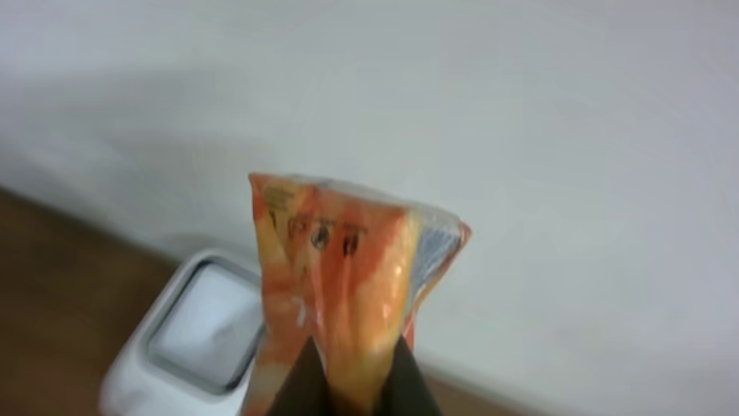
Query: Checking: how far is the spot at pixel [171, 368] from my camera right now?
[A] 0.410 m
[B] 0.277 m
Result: [B] 0.277 m
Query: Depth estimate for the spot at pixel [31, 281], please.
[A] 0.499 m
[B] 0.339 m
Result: [B] 0.339 m
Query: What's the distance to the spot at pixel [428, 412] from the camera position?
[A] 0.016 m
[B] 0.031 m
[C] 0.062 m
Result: [C] 0.062 m
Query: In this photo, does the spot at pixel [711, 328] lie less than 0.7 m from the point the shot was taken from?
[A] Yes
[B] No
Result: [A] Yes
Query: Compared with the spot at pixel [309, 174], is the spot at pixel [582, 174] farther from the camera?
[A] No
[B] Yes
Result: [A] No
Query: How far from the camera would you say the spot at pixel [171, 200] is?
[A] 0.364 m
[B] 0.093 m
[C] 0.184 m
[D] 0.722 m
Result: [A] 0.364 m
